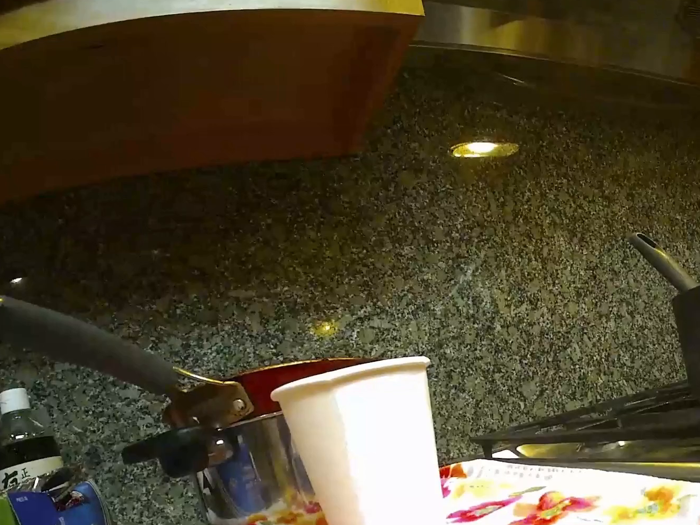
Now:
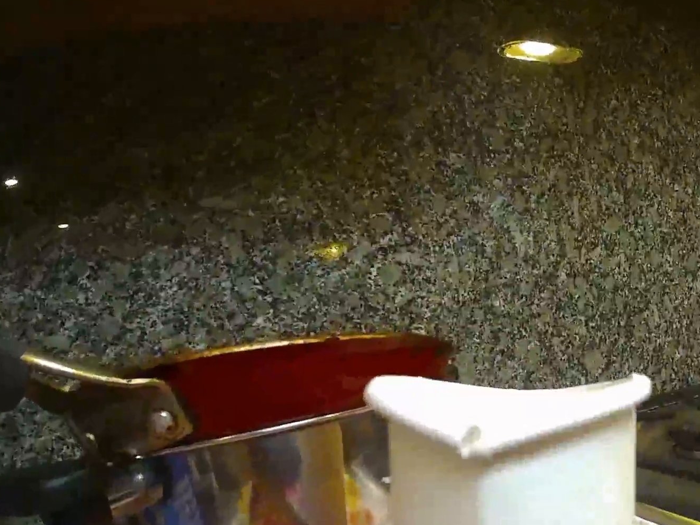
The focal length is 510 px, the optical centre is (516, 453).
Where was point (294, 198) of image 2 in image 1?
[294, 287]
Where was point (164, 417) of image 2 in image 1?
[239, 402]
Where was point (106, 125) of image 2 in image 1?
[155, 240]
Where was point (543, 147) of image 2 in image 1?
[474, 234]
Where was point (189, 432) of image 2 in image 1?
[252, 410]
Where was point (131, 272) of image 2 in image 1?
[183, 344]
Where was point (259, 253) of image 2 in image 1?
[272, 326]
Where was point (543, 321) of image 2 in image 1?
[485, 362]
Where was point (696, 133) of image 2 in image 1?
[598, 208]
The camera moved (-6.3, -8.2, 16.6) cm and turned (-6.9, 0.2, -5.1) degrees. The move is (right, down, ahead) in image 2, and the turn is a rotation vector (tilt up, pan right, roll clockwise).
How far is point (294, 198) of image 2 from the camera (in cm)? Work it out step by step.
Same point in image 1: (294, 287)
Lens distortion: too large to triangulate
Depth ≈ 44.1 cm
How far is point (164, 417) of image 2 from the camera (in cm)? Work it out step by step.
Same point in image 1: (239, 402)
Lens distortion: too large to triangulate
Depth ≈ 17.5 cm
